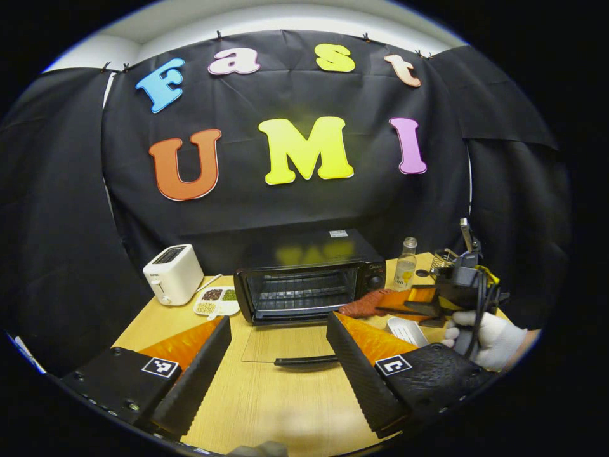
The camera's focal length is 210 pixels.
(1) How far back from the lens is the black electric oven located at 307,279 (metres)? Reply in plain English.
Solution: Seen from the camera, the black electric oven located at 307,279 lies at a depth of 0.565 metres.
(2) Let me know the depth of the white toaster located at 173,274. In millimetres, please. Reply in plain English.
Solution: The z-distance from the camera to the white toaster located at 173,274 is 465 millimetres.
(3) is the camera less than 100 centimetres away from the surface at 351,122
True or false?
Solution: True.
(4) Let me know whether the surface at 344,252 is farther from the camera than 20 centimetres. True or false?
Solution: True.
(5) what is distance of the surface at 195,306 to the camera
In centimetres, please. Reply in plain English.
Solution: The surface at 195,306 sits 48.2 centimetres from the camera.
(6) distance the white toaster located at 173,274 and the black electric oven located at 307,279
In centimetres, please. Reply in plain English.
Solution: The distance of the white toaster located at 173,274 from the black electric oven located at 307,279 is about 38.6 centimetres.
